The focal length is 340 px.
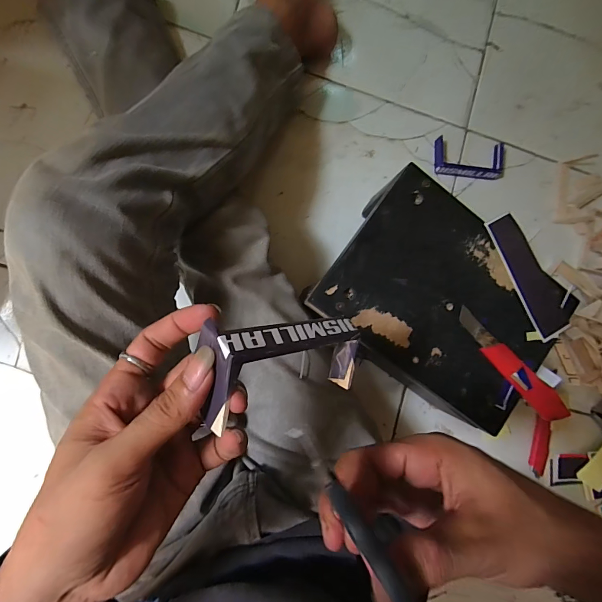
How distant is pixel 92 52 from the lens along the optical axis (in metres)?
0.428

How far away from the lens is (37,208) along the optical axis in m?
0.247

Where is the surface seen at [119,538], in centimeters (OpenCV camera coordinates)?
(-8.7, 11.5, 16.6)

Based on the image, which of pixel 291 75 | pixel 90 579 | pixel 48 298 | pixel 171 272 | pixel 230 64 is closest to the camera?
pixel 90 579

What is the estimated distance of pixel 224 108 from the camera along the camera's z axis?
363 mm

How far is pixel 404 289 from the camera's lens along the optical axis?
400mm

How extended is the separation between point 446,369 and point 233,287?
0.866ft

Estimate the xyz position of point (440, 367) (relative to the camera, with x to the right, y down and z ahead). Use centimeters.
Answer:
(16.4, 7.8, 40.4)

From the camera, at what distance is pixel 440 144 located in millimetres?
534

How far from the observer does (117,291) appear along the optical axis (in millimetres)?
273

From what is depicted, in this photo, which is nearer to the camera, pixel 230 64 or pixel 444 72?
pixel 230 64

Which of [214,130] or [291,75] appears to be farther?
[291,75]

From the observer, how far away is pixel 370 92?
54.1cm

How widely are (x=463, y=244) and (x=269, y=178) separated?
0.282 metres

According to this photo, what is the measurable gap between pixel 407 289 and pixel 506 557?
27.4 cm

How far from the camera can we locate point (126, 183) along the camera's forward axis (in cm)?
28.0

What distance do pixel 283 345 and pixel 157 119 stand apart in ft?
0.874

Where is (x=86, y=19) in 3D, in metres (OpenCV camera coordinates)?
(-0.261, -0.342, 0.418)

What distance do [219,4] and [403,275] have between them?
0.486 metres

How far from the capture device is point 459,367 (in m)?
0.407

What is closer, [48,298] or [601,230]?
[48,298]

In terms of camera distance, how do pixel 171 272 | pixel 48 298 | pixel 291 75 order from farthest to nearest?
1. pixel 291 75
2. pixel 171 272
3. pixel 48 298

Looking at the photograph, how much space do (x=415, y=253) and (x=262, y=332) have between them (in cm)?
26.8
